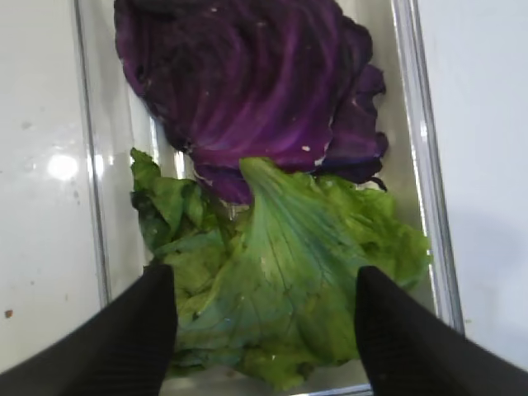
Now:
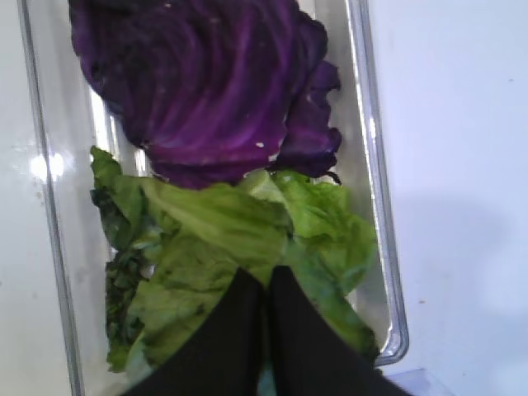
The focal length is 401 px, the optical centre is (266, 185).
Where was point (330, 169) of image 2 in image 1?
[374, 175]
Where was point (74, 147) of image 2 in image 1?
[113, 149]
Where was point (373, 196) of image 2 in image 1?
[421, 204]
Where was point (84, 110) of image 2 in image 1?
[125, 113]
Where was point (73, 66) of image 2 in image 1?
[115, 69]
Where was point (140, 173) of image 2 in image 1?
[180, 176]
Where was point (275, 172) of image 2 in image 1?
[316, 177]
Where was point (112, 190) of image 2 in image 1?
[152, 192]
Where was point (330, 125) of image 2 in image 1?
[377, 129]
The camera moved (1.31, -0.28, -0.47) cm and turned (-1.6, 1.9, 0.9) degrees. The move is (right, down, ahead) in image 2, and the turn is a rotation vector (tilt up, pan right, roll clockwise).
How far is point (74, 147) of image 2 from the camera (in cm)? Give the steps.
In image 1: (113, 149)
Lens distortion: small
Without the rotation = (113, 149) rotated by (1.6, -1.9, -0.9) degrees = (96, 140)
Parallax in x = 96 - 74 = 22 px
Pixels from centre = 96 - 266 = -170 px
Depth = (focal length × move right - pixels from centre × move ahead) / parallax = (401 × 1.31 - (-170) × (-0.47)) / 22 = (525.31 - 79.9) / 22 = 445.41 / 22 = 20.2 cm
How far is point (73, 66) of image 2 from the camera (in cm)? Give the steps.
In image 1: (115, 69)
Lens distortion: small
Without the rotation = (115, 69) rotated by (1.6, -1.9, -0.9) degrees = (96, 58)
Parallax in x = 96 - 73 = 23 px
Pixels from centre = 96 - 266 = -170 px
Depth = (focal length × move right - pixels from centre × move ahead) / parallax = (401 × 1.31 - (-170) × (-0.47)) / 23 = (525.31 - 79.9) / 23 = 445.41 / 23 = 19.4 cm
